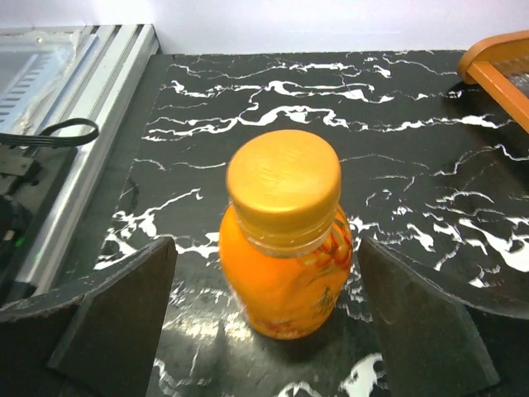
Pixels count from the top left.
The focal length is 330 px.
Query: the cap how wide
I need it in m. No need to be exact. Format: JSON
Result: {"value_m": 0.04}
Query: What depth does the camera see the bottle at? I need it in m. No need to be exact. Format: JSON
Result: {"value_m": 0.11}
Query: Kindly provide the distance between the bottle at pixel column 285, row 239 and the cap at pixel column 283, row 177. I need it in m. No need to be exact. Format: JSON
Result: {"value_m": 0.02}
